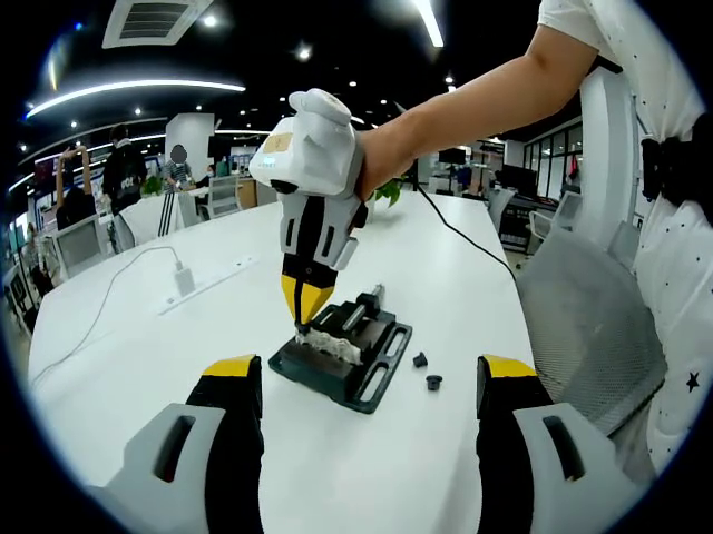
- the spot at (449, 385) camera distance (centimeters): 23.0
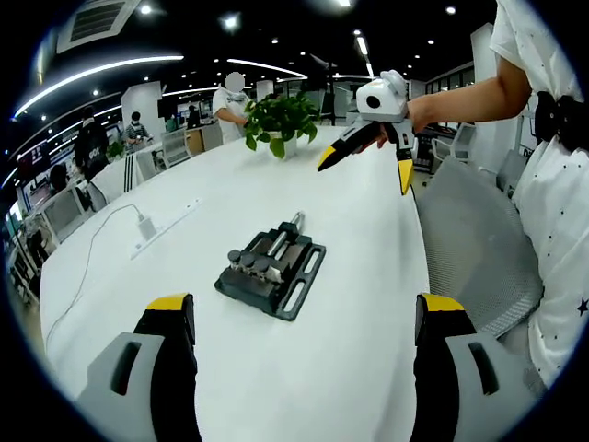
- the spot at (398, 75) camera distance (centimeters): 21.6
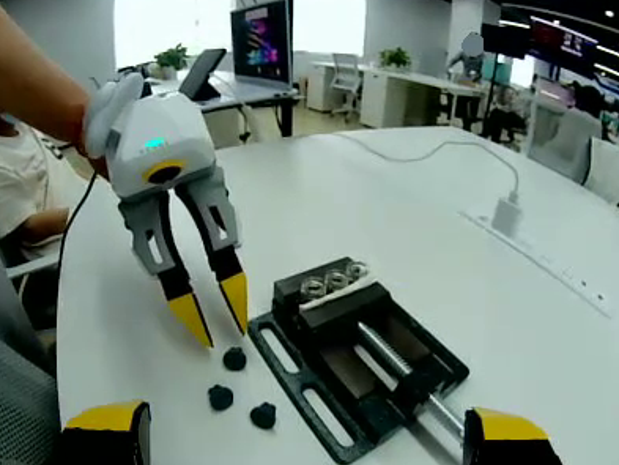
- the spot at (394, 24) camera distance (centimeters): 483.3
